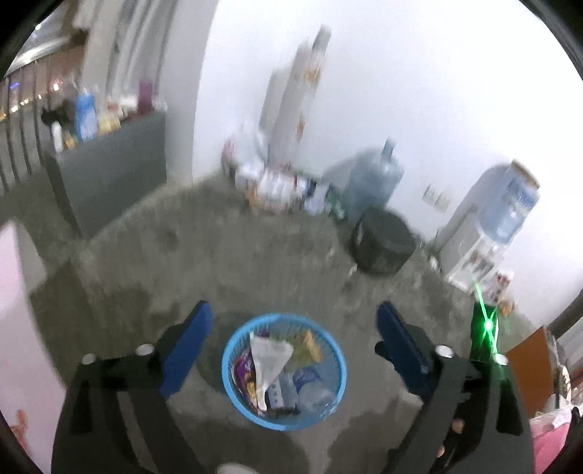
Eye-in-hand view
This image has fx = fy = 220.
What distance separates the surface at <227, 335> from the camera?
It's about 0.610 m away.
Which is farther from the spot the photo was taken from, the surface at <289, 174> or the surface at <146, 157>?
The surface at <289, 174>, it's more distant.
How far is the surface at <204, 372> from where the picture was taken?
About 0.515 m.
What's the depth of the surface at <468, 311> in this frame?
Close to 0.923 m.
